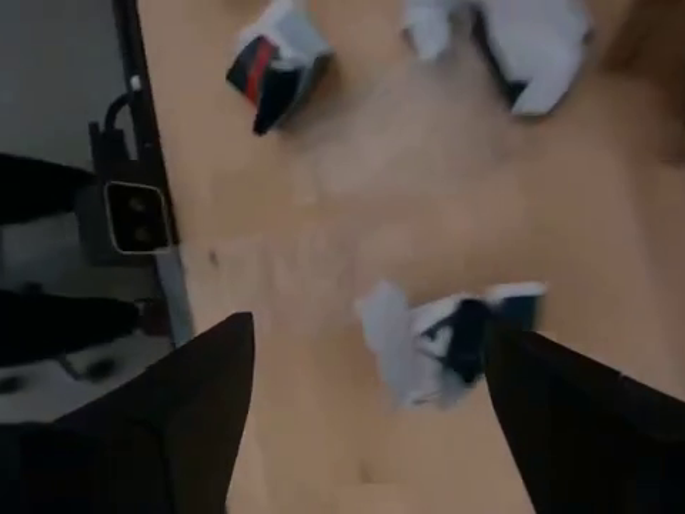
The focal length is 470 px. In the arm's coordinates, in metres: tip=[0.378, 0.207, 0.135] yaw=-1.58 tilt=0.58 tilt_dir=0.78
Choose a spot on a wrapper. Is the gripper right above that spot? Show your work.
Wrapper: at (445, 340)
Where the gripper would land: (456, 305)
Gap right in the picture ≈ 0.001 m
Gap up in the picture ≈ -0.013 m
Picture right, in the arm's axes = (cos(yaw), sin(yaw)) = (cos(-1.58), sin(-1.58)) = (-0.009, -1.000)
Picture up, in the arm's axes = (-sin(yaw), cos(yaw)) = (1.000, -0.009)
Move = gap right · picture right + gap up · picture up = 0.001 · (-0.009, -1.000) + (-0.013) · (1.000, -0.009) = (-0.013, -0.001) m
Target = tip + move = (0.378, 0.207) + (-0.013, -0.001) = (0.365, 0.206) m
Distance to move = √((-0.013)² + (-0.001)²) = 0.013 m
Lined up (within 0.02 m)? 0.013 < 0.02, so yes
